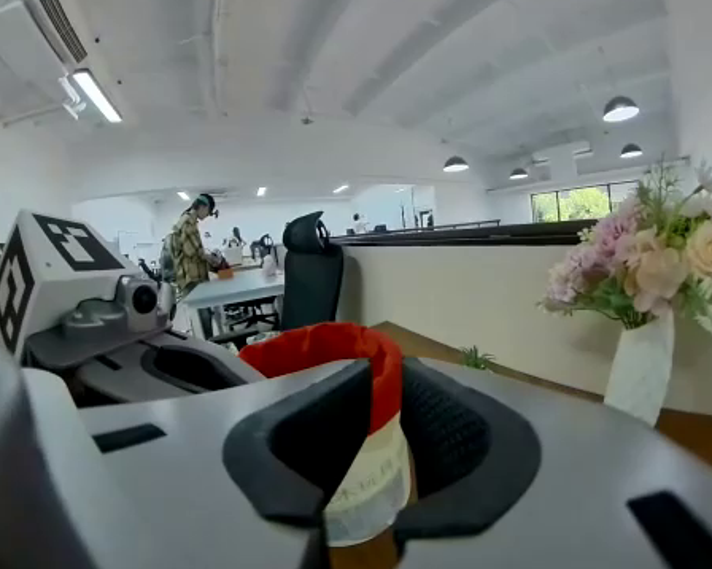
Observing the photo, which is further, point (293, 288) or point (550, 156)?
point (550, 156)

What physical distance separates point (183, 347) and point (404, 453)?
0.220 metres

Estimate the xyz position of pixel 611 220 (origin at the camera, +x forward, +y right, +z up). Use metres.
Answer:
(0.153, 0.250, 0.052)

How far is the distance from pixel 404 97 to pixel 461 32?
1617 millimetres

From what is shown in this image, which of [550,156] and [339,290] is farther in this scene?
[550,156]

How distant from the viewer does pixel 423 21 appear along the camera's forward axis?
173.3 cm

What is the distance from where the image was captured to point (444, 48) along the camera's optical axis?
6.983ft

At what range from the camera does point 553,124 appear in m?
3.188

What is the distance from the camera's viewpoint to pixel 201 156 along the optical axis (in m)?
3.566

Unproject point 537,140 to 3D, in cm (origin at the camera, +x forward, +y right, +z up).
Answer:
(382.9, 408.4, 313.7)

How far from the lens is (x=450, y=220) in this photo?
510.1 centimetres

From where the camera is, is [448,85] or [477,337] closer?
[477,337]

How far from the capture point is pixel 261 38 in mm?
1909

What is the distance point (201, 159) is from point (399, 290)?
4618 mm

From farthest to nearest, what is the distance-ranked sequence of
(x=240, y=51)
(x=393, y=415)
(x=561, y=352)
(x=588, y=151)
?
(x=588, y=151) > (x=240, y=51) > (x=561, y=352) > (x=393, y=415)

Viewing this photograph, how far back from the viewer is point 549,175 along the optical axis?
4.056 m

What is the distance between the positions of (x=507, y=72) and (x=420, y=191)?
299.4cm

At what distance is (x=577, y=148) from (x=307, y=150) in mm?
5783

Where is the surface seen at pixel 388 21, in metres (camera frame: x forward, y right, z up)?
(1.784, 0.274, 3.060)

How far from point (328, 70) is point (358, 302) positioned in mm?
3604

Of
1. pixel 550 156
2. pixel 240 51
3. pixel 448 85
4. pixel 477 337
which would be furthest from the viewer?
pixel 550 156

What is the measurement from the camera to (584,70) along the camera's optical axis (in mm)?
1670

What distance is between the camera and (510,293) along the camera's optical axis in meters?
0.404
